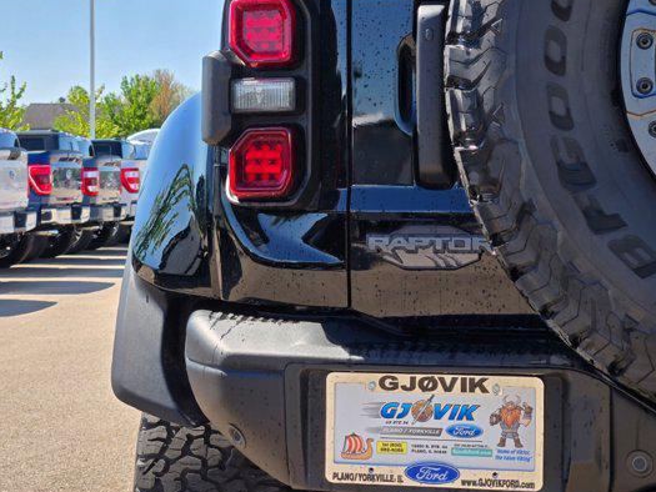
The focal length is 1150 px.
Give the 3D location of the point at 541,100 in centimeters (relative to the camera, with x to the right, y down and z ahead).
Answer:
(33, -23, 179)

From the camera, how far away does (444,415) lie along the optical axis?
2059 mm

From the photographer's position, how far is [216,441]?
2.47 meters

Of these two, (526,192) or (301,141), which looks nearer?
(526,192)

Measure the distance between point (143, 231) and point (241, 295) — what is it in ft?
1.14

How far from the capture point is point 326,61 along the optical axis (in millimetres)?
2154

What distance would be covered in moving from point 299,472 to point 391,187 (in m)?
0.55

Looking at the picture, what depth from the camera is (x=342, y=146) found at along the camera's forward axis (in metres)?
2.16

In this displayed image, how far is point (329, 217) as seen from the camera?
2.16 metres

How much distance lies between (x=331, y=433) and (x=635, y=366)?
0.59 metres

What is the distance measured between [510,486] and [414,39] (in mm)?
822

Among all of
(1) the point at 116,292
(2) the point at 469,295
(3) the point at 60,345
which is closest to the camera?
(2) the point at 469,295

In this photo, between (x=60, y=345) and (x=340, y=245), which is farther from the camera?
(x=60, y=345)

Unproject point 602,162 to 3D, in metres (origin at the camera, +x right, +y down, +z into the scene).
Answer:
(0.43, -0.13, 1.79)

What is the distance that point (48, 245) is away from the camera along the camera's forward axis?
16719mm

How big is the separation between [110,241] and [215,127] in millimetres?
18295

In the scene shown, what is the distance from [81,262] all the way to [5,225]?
3.79 meters

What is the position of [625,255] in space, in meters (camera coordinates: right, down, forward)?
(0.45, 0.01, 1.75)

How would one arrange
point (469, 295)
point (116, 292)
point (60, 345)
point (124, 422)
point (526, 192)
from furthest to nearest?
point (116, 292) > point (60, 345) > point (124, 422) > point (469, 295) > point (526, 192)

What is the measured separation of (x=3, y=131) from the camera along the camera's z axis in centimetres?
1432

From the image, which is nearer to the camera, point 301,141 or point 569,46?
point 569,46

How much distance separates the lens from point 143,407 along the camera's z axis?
239 centimetres

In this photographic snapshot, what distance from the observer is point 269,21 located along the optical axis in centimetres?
215
